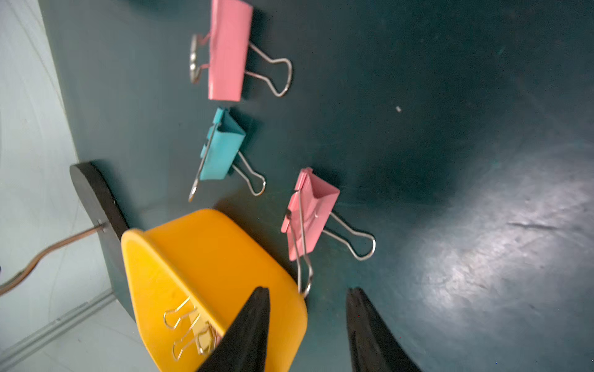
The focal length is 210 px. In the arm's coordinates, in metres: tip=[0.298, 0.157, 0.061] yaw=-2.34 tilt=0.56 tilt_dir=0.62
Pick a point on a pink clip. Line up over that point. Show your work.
Pink clip: at (308, 212)
Spot straight below the gripper: (303, 300)
Error right in the image ≈ -0.018 m, after correcting for the viewing angle (in raw pixels, the point is right of the landing spot)
Error up in the image ≈ 0.022 m
Image right, in the arm's axes = (cos(yaw), sin(yaw)) = (cos(-2.34), sin(-2.34)) = (-0.696, -0.718)
Image up, in the arm's axes = (-sin(yaw), cos(yaw)) = (0.718, -0.696)
Move = error right × image right + error up × image up = -0.018 × (-0.696, -0.718) + 0.022 × (0.718, -0.696) = (0.028, -0.002) m
New position = tip + move = (0.298, 0.157) + (0.028, -0.002) = (0.326, 0.155) m
Length of the move = √(0.028² + (-0.002)²) = 0.028 m
Lined up to begin with (within 0.02 m)? 0.028 ≥ 0.02, so no
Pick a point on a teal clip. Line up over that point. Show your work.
Teal clip: at (222, 151)
Spot straight below the gripper: (303, 300)
Error right in the image ≈ -0.092 m
Error up in the image ≈ 0.046 m
Image right, in the arm's axes = (cos(yaw), sin(yaw)) = (cos(-2.34), sin(-2.34)) = (-0.696, -0.718)
Image up, in the arm's axes = (-sin(yaw), cos(yaw)) = (0.718, -0.696)
Move = error right × image right + error up × image up = -0.092 × (-0.696, -0.718) + 0.046 × (0.718, -0.696) = (0.097, 0.034) m
New position = tip + move = (0.298, 0.157) + (0.097, 0.034) = (0.395, 0.191) m
Length of the move = √(0.097² + 0.034²) = 0.103 m
Lined up to begin with (within 0.02 m)? 0.103 ≥ 0.02, so no
